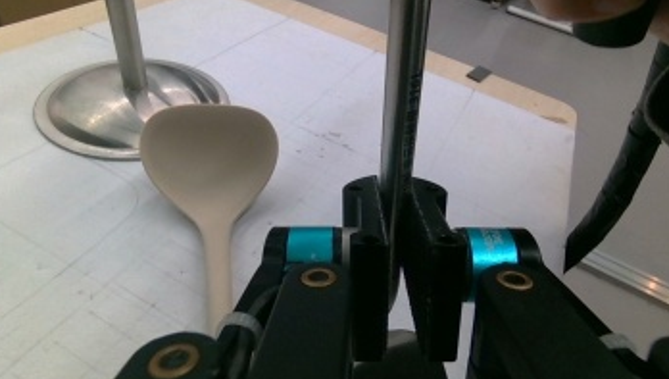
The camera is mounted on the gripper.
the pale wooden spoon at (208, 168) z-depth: 28 cm.
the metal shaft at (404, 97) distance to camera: 9 cm.
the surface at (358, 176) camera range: 34 cm.
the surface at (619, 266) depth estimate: 117 cm.
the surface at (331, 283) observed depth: 7 cm.
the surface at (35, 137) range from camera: 31 cm.
